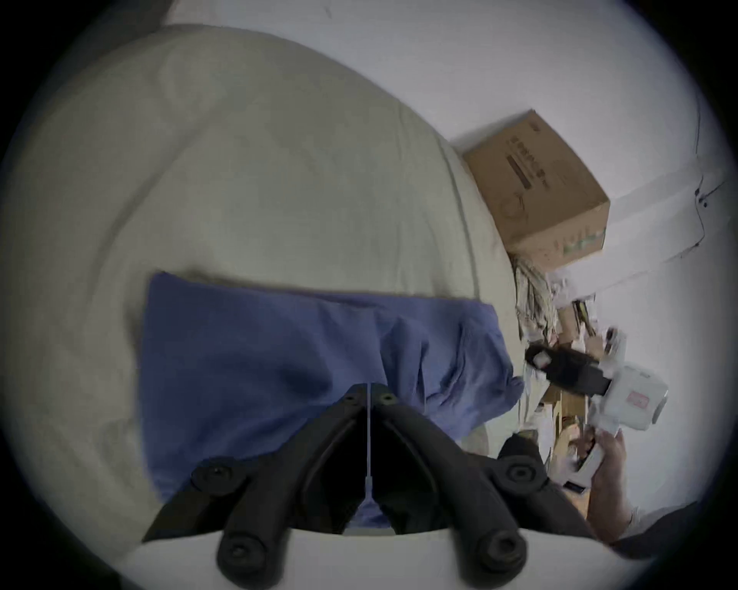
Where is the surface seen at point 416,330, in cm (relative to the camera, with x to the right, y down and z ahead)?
(4.6, 3.3, 20.7)

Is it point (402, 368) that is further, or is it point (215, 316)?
point (402, 368)

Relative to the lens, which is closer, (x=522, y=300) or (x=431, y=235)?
(x=431, y=235)

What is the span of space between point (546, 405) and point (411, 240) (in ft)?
3.557

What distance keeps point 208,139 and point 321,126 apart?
0.167 meters

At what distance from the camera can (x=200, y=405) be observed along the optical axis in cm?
8.9

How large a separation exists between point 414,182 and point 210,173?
328 mm

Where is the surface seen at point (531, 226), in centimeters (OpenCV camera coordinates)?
(61.0, -26.2, 65.2)

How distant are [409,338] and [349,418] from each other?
0.129m

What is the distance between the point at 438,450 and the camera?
0.055 m

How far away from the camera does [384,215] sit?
261mm

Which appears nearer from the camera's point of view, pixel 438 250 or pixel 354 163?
pixel 354 163

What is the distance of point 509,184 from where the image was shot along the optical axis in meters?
0.728

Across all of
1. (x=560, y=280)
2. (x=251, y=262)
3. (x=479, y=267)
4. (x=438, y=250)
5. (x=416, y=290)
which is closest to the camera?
(x=251, y=262)

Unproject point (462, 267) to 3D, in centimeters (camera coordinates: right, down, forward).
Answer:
(16.4, -5.0, 36.2)

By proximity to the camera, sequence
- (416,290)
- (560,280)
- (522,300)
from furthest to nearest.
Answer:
(560,280)
(522,300)
(416,290)

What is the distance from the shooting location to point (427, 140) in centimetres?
56.8

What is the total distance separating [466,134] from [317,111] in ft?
3.062

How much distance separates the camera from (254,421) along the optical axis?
105 mm

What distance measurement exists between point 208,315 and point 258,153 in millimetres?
166

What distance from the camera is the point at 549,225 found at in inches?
23.38

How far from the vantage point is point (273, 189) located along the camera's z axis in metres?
0.170

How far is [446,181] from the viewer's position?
49.7cm
